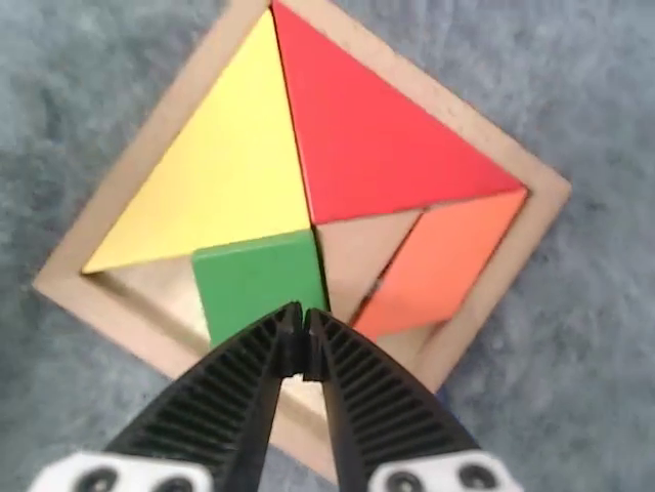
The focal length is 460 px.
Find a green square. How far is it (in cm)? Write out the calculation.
Location: (256, 282)
Edges: (201, 299), (320, 270)
Size in the image = sqrt((320 - 201)^2 + (299 - 270)^2) = 122 px
Physical size ≈ 3.8 cm
Distance = focal length * physical size / size in the image = 460 * 3.8 / 122 = 14.3 cm
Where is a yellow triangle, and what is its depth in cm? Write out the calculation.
Location: (215, 195)
Edges: (174, 140), (299, 230)
Size in the image = sqrt((299 - 174)^2 + (230 - 140)^2) = 154 px
Physical size ≈ 4.7 cm
Distance = focal length * physical size / size in the image = 460 * 4.7 / 154 = 14.0 cm
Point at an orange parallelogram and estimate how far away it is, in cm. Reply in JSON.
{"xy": [440, 256], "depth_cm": 14.8}
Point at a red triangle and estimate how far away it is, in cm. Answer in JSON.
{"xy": [368, 144], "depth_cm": 14.5}
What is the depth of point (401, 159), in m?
0.146
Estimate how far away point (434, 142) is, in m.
0.147
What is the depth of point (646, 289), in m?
0.162
